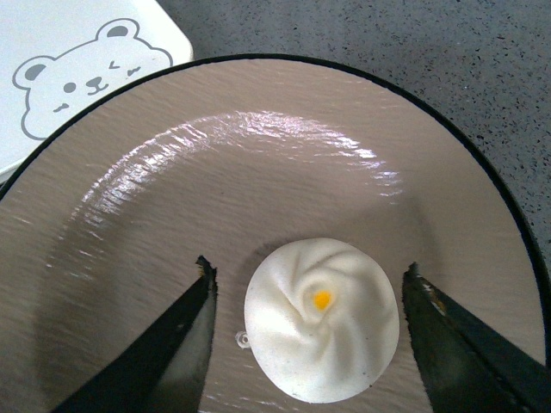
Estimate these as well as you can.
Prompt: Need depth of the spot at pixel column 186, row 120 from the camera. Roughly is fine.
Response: 7 in

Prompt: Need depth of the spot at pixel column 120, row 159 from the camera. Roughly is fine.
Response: 6 in

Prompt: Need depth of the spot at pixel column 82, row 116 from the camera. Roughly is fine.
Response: 6 in

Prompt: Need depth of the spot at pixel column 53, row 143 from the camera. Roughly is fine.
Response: 6 in

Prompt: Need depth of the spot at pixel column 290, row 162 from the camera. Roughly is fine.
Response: 7 in

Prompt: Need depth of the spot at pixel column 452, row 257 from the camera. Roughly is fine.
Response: 5 in

